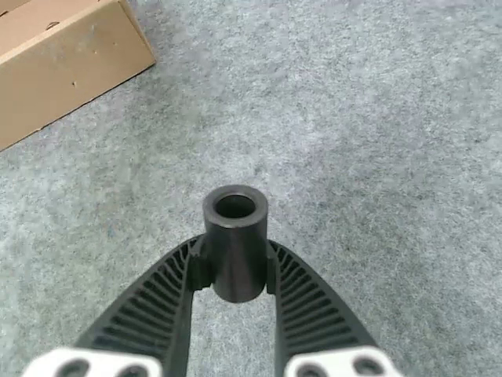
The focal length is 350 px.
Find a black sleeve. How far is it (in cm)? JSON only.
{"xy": [236, 239], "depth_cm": 9.9}
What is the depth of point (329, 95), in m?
0.271
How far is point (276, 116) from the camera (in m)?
0.272
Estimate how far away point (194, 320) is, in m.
0.224
